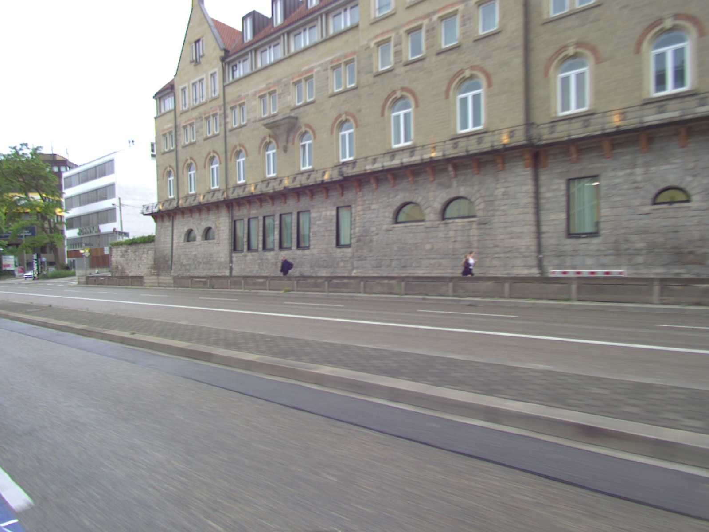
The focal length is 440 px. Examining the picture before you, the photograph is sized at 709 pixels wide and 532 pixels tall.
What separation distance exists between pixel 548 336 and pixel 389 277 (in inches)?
409

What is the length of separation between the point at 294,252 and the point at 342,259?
12.9ft

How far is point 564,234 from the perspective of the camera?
18.5m

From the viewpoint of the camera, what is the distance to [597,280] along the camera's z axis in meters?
14.4

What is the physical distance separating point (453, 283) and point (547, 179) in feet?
20.0

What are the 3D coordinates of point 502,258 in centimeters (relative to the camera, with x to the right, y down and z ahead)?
(627, -30, 1940)

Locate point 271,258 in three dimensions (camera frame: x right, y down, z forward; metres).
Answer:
(-5.56, -0.48, 29.07)

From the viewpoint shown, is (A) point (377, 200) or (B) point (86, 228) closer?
(A) point (377, 200)

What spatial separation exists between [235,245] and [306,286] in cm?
1182

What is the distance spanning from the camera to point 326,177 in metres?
26.4

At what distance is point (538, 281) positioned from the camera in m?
15.5

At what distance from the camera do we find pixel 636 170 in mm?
17132

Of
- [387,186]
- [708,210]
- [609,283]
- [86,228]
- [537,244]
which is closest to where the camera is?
[609,283]

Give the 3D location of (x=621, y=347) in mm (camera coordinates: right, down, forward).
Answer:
(4359, 1295, 7591)

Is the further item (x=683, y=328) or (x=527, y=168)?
(x=527, y=168)

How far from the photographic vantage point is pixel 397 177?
22.6 meters

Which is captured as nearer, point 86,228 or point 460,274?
point 460,274

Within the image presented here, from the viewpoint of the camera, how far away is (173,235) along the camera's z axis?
1442 inches

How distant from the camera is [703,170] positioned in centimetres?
1600

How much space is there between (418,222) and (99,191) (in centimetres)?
5790

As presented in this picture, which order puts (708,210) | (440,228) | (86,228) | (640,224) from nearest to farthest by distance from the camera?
(708,210), (640,224), (440,228), (86,228)

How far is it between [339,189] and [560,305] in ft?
46.3

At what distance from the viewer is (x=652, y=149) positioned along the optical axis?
16.8m
